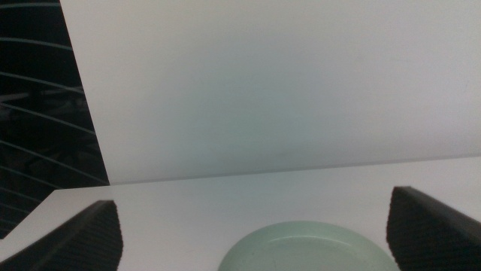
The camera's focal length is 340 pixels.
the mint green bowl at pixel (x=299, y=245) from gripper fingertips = 312 millimeters
